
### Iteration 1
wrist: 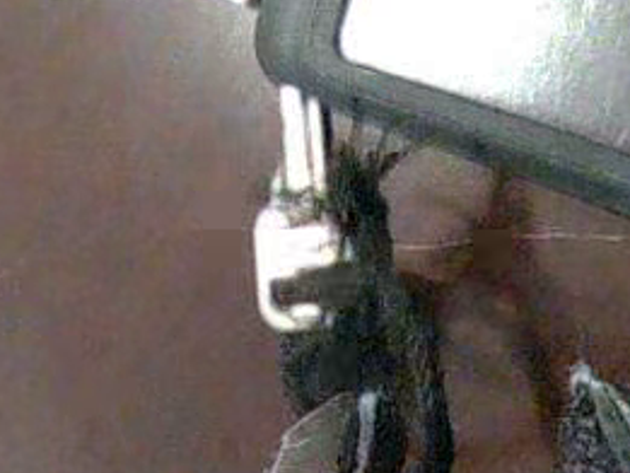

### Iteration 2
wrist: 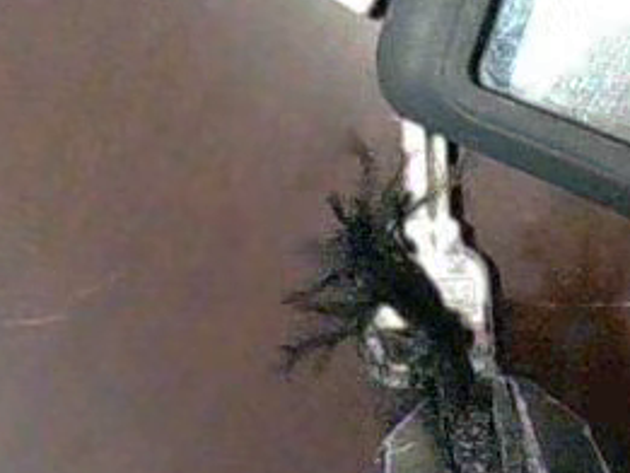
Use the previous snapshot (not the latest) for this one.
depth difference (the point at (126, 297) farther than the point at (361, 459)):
0.09 metres.
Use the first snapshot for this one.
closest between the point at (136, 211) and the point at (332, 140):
The point at (332, 140).
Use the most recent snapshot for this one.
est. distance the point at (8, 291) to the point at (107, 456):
0.04 metres.
